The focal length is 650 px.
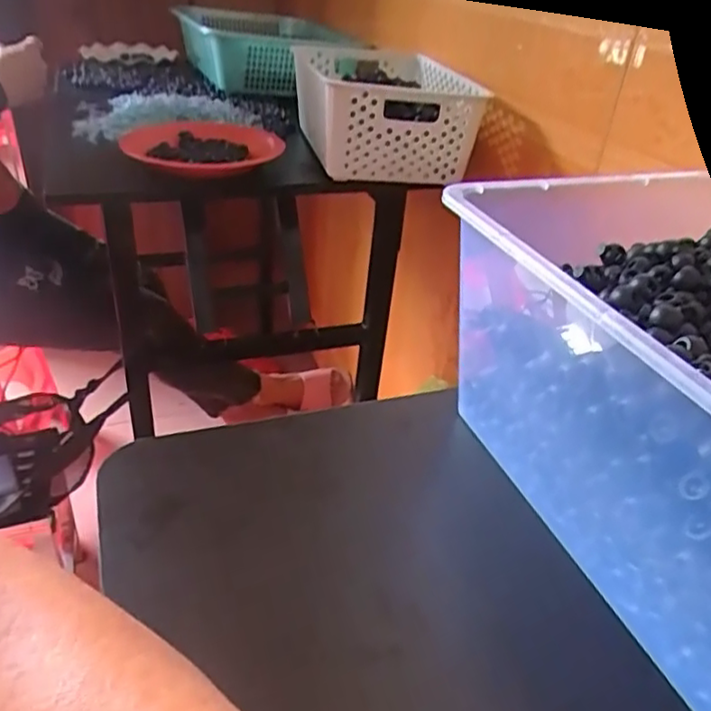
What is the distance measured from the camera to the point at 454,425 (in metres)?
0.435

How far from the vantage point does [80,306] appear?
1.066 meters

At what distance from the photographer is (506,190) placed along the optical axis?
0.384 metres

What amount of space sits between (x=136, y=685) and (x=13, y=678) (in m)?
0.038

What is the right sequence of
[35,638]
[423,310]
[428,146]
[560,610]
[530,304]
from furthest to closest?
[423,310], [428,146], [560,610], [530,304], [35,638]

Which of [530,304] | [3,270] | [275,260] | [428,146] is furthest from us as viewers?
[275,260]

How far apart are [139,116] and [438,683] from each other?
876mm

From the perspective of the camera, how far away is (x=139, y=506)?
1.120 ft

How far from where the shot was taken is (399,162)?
0.813 metres

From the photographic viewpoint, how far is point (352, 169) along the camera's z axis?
80.8 centimetres

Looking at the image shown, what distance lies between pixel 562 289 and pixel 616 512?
0.103 metres

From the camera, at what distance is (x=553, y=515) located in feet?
1.123

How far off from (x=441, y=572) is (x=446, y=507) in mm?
55

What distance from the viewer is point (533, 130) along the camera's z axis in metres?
0.791

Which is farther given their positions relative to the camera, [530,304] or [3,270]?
[3,270]

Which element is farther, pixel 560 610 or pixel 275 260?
pixel 275 260

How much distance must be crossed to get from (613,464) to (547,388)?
0.168 feet

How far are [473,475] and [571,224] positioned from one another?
180 mm

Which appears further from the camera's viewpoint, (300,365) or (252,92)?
(300,365)

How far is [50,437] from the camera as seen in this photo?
1.032 metres

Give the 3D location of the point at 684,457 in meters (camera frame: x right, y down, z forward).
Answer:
(0.123, 0.038, 0.241)

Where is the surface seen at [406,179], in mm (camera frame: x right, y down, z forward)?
(66, -228, 837)

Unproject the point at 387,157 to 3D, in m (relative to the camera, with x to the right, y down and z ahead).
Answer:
(0.040, -0.246, 0.802)
